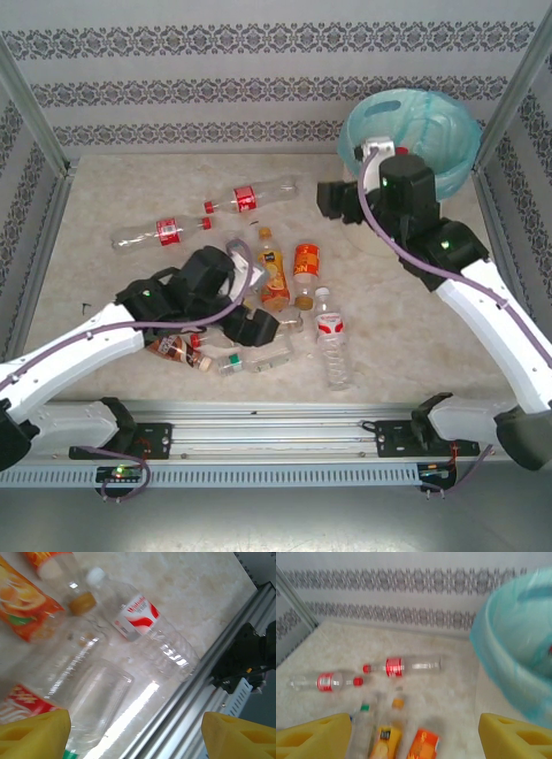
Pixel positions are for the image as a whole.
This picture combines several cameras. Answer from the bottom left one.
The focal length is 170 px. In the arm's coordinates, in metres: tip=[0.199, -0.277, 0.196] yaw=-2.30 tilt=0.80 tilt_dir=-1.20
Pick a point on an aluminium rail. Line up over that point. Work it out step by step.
Aluminium rail: pixel (185, 707)
Spot straight below the gripper: (92, 707)
Gap right in the image ≈ 0.185 m
Gap up in the image ≈ -0.006 m
Image right, in the arm's axes = (cos(yaw), sin(yaw)) = (cos(-2.30), sin(-2.30)) = (-0.666, -0.746)
Image up, in the arm's axes = (-sin(yaw), cos(yaw)) = (0.746, -0.666)
Move = gap right × image right + gap up × image up = 0.185 × (-0.666, -0.746) + (-0.006) × (0.746, -0.666) = (-0.128, -0.134) m
New position = tip + move = (0.199, -0.277) + (-0.128, -0.134) = (0.071, -0.411) m
Length of the move = √((-0.128)² + (-0.134)²) = 0.185 m
Lined up before the move (within 0.02 m)? 0.185 ≥ 0.02, so no
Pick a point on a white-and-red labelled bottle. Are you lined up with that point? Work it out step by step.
White-and-red labelled bottle: pixel (135, 617)
Spot straight below the gripper: (92, 707)
Gap right in the image ≈ 0.052 m
Gap up in the image ≈ 0.124 m
Image right, in the arm's axes = (cos(yaw), sin(yaw)) = (cos(-2.30), sin(-2.30)) = (-0.666, -0.746)
Image up, in the arm's axes = (-sin(yaw), cos(yaw)) = (0.746, -0.666)
Move = gap right × image right + gap up × image up = 0.052 × (-0.666, -0.746) + 0.124 × (0.746, -0.666) = (0.058, -0.121) m
New position = tip + move = (0.199, -0.277) + (0.058, -0.121) = (0.257, -0.398) m
Length of the move = √(0.058² + (-0.121)²) = 0.134 m
Lined up (within 0.02 m)? 0.134 ≥ 0.02, so no
